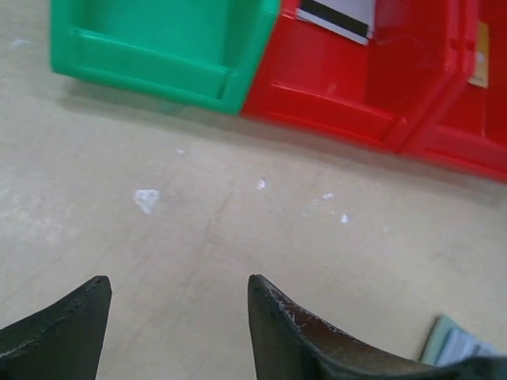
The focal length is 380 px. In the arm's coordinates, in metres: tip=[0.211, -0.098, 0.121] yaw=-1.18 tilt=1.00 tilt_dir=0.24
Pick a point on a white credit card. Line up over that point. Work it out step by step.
White credit card: pixel (338, 7)
Where the gripper would land: (146, 283)
Error right in the picture ≈ 0.147 m
Error up in the picture ≈ 0.220 m
Picture right, in the arm's axes = (cos(yaw), sin(yaw)) = (cos(-1.18), sin(-1.18)) = (0.381, -0.925)
Picture up, in the arm's axes = (-sin(yaw), cos(yaw)) = (0.925, 0.381)
Move = error right * picture right + error up * picture up = 0.147 * (0.381, -0.925) + 0.220 * (0.925, 0.381) = (0.260, -0.052) m
Target = tip + move = (0.211, -0.098) + (0.260, -0.052) = (0.471, -0.150) m
Distance to move = sqrt(0.260^2 + (-0.052)^2) = 0.265 m
Lined up before the move (within 0.02 m)? 0.265 >= 0.02, so no
